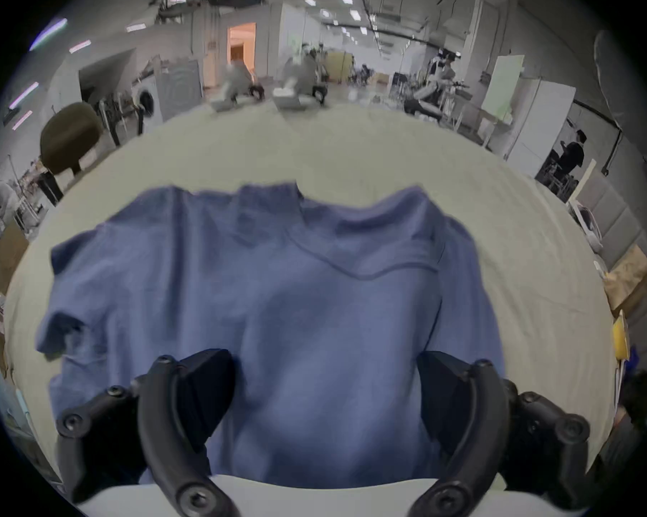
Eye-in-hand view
- camera to point [338, 288] longer than camera to point [294, 243]?
- no
- camera to point [428, 236] longer than camera to point [155, 293]?
- yes
- camera to point [219, 258] longer than camera to point [428, 320]?
- yes
- i need the depth for point [275, 307]
In mm, please. Reply in plain English.
- It's 137 mm away.
- Measure how far point [428, 320] and point [338, 288] are from each other. In mm, please. Reply in plain English.
- Straight line: 73 mm.
- I want to know how far point [294, 243] is from point [155, 293]. In mm, please. Reply in plain English.
- They're about 118 mm apart.
- What distance separates point [275, 307] from point [428, 236], in mm? Reply in plain English.
- That's roughly 141 mm.
